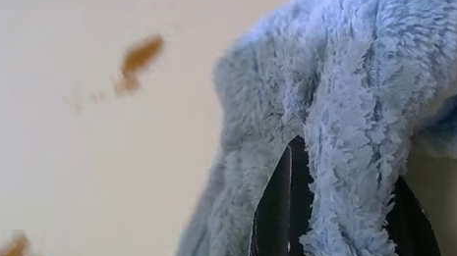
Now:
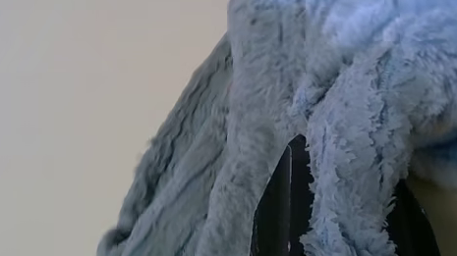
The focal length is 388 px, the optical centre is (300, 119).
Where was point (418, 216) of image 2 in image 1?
on the gripper
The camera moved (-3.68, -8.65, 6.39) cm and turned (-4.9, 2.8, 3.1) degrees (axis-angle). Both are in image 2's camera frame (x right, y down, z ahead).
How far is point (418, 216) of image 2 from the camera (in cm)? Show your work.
In image 1: it moves with the camera, so can't triangulate
Depth ≈ 9.1 cm
